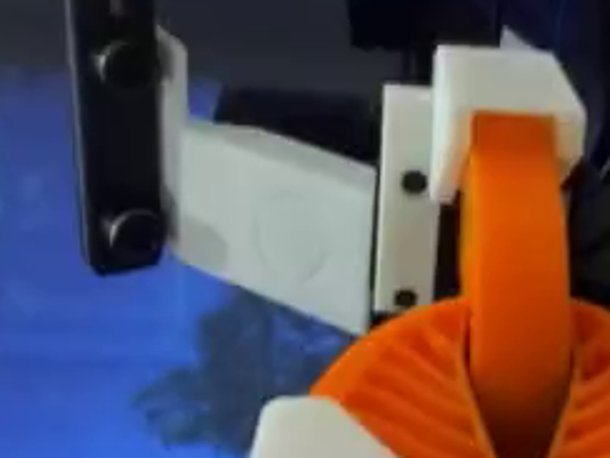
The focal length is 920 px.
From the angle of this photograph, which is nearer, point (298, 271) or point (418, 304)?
point (418, 304)

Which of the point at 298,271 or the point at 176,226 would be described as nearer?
the point at 298,271

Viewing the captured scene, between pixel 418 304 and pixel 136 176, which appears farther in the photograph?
pixel 136 176

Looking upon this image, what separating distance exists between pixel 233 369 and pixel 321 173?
2.321m

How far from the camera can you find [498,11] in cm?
116.2

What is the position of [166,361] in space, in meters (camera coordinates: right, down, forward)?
(-0.366, 0.365, 2.627)

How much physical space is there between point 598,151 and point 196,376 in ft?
6.248

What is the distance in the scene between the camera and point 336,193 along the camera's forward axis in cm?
31.6

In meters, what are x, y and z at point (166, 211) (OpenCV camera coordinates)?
(-0.050, -0.006, 0.361)

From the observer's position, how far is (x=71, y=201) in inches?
115.44

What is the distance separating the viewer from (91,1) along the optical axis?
0.332 m

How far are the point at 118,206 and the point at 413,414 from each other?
9.59 inches

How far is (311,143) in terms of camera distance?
356 mm

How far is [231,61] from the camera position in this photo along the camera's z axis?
3.173 m

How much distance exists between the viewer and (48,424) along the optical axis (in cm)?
256.7

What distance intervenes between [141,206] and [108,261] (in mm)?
26

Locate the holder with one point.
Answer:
(496, 83)

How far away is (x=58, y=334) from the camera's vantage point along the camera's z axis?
2.702 meters
